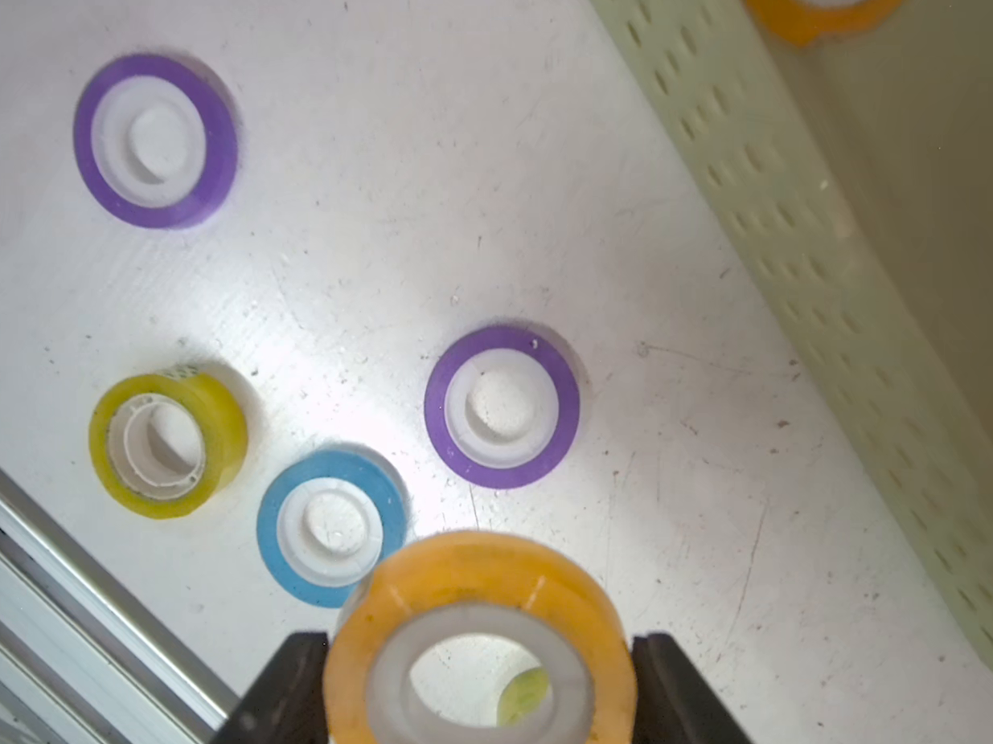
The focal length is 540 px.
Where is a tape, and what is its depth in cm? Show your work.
Pixel: (496, 585)
Endpoints: (325, 675), (633, 675)
Size in pixels = 633 − 325 = 308 px
Actual size ≈ 5.0 cm
Depth = focal length × actual size ÷ size in pixels = 540 × 5.0 ÷ 308 = 8.8 cm
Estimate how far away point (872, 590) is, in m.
0.201
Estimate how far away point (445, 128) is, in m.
0.183
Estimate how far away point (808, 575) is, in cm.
20.1
